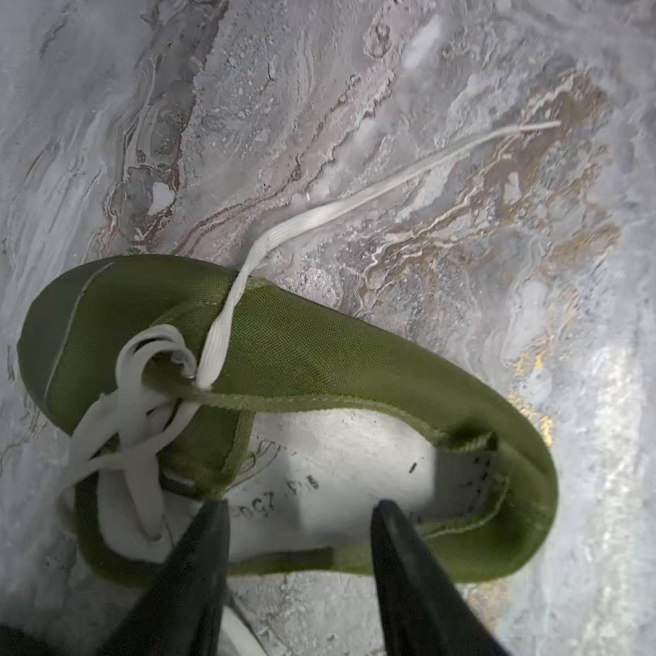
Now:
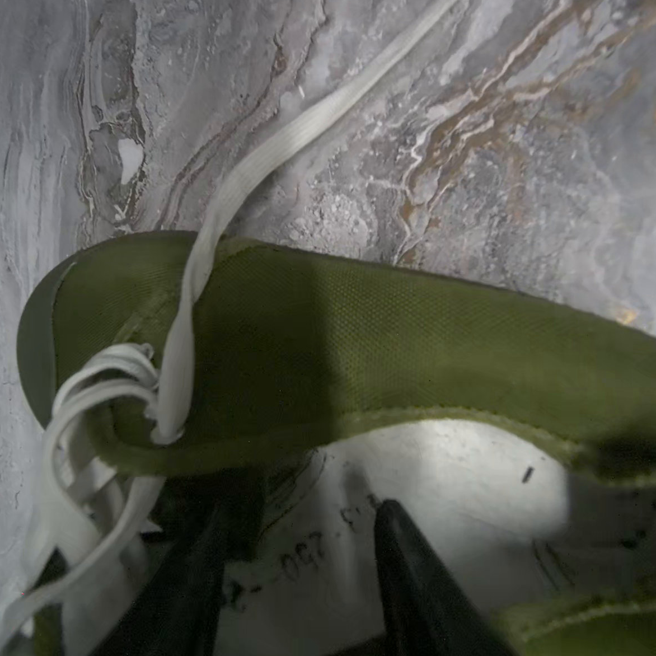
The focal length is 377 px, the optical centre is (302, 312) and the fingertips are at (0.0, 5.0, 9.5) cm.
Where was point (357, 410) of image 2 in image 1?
[326, 393]
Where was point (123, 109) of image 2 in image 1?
[165, 161]
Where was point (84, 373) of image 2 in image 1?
[148, 334]
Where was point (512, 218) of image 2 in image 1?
[424, 311]
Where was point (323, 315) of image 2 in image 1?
[308, 341]
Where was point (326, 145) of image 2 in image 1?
[317, 235]
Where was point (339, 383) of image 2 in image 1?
[318, 376]
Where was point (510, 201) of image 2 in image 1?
[424, 301]
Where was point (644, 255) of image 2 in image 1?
[489, 349]
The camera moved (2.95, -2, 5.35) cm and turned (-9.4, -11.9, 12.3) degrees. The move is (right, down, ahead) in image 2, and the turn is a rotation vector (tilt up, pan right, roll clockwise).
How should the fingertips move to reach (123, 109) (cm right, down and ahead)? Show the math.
In image 1: (165, 161)
Lens distortion: small
Corrected for the turn = (165, 161) rotated by (9.4, 11.9, -12.3) degrees = (206, 122)
Parallax in x = 206 - 123 = 83 px
Pixels from centre = 206 - 302 = -96 px
Depth = (focal length * move right - pixels from centre * move ahead) / parallax = (377 * 2.95 - (-96) * 5.35) / 83 = (1112.15 - (-513.6)) / 83 = 1625.75 / 83 = 19.6 cm
Right of the camera ≈ -9.3 cm
Down from the camera ≈ -9.9 cm
From the fingertips = (right, down, depth) - fingertips = (-9.3, -9.9, 19.6) - (0.0, 5.0, 9.5) = (-9.3, -14.9, 10.1) cm
Between the fingers? no
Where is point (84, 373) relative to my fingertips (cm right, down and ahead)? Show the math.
In image 1: (148, 334)
Lens distortion: small
Corrected for the turn = (148, 334) rotated by (9.4, 11.9, -12.3) degrees = (234, 295)
Parallax in x = 234 - 84 = 150 px
Pixels from centre = 234 - 302 = -68 px
Depth = (focal length * move right - pixels from centre * move ahead) / parallax = (377 * 2.95 - (-68) * 5.35) / 150 = (1112.15 - (-363.8)) / 150 = 1475.95 / 150 = 9.8 cm
Right of the camera = (x - centre x) * depth / focal length = (84 - 302) * 9.8 / 377 = -5.7 cm
Down from the camera = (y - centre y) * depth / focal length = (373 - 312) * 9.8 / 377 = 1.6 cm
From the fingertips = (right, down, depth) - fingertips = (-5.7, 1.6, 9.8) - (0.0, 5.0, 9.5) = (-5.7, -3.4, 0.3) cm
Between the fingers? no
